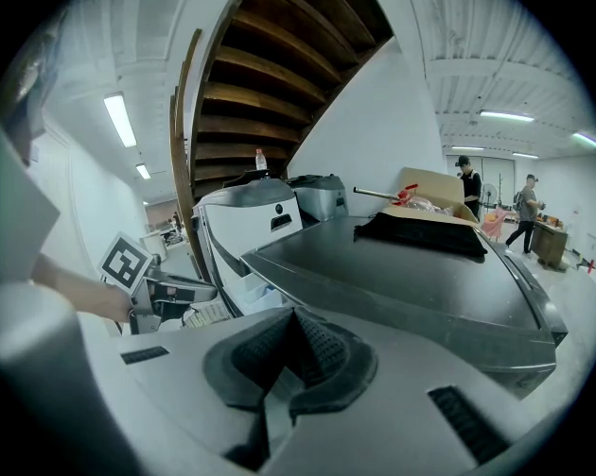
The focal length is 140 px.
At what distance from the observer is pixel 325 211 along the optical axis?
3.766 ft

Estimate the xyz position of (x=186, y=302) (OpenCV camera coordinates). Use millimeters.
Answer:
(-177, 104, 183)

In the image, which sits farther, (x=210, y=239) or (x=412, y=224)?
(x=210, y=239)

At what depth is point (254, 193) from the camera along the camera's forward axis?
0.628 metres

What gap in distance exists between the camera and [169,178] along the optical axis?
3.514m

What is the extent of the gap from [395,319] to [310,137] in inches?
72.65

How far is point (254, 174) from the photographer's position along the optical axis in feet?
2.222

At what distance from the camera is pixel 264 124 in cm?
117.5

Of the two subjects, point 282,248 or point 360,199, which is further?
point 360,199

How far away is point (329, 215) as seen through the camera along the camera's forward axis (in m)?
1.160

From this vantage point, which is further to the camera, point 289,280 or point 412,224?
point 412,224

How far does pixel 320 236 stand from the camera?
1.440 ft

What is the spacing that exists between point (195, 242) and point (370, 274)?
1.588m

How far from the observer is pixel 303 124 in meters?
1.334

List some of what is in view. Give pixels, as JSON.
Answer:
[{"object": "wooden stair", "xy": [278, 63]}]

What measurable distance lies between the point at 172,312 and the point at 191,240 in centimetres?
138.1

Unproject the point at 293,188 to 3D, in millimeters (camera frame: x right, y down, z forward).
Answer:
(-38, -441, 1226)

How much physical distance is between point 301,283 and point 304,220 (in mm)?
1054
